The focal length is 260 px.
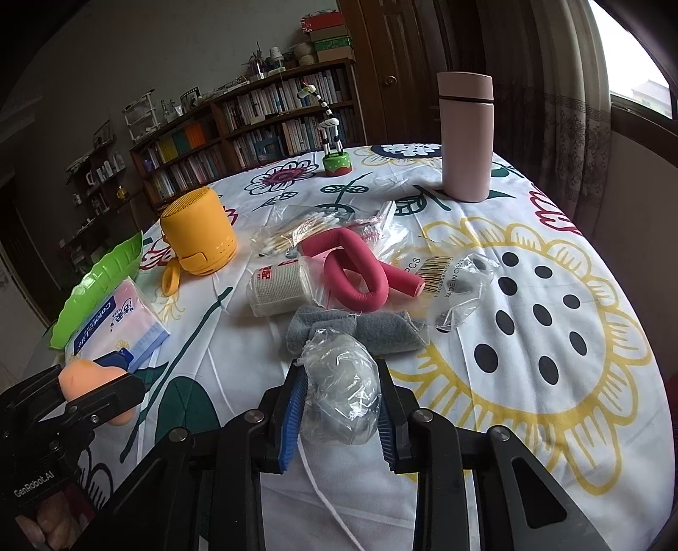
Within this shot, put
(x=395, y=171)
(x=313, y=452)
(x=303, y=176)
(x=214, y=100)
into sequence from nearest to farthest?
(x=313, y=452)
(x=395, y=171)
(x=303, y=176)
(x=214, y=100)

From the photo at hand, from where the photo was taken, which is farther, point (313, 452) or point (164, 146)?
point (164, 146)

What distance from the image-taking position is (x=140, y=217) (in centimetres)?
145.6

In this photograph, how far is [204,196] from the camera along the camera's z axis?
0.219 m

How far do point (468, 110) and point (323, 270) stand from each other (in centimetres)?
22.6

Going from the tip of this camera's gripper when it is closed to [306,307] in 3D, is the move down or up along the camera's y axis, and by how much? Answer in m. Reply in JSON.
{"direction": "up", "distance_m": 0.031}

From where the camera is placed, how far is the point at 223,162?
1.390 m

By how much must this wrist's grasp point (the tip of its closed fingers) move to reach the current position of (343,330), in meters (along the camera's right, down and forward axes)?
(0.001, -0.018, 0.022)

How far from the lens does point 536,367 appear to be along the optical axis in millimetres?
126

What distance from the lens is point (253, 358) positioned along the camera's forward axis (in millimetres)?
174

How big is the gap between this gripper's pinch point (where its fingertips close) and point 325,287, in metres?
0.068

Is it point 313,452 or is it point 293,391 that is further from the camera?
point 313,452

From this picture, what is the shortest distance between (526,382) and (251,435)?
149 millimetres

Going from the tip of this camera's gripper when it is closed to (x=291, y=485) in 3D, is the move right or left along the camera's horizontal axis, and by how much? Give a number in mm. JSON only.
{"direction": "left", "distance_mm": 27}

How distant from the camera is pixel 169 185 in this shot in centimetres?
148.2

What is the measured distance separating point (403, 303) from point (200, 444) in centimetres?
15.2

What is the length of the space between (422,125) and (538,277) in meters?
1.577

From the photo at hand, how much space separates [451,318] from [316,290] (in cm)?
9.3

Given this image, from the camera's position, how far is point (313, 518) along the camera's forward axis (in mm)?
97

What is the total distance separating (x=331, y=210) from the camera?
293 mm

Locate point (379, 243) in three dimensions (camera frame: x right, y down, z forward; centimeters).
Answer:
(3.3, -4.7, 21.6)

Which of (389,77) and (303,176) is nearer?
(303,176)

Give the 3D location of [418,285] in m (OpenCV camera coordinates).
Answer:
(0.053, -0.009, 0.172)

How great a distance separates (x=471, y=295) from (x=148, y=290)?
0.356 meters

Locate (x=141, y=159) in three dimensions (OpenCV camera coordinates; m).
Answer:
(-1.459, -1.023, 1.287)

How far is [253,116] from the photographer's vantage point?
3.911 ft

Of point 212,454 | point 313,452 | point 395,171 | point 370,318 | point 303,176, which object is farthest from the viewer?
point 303,176
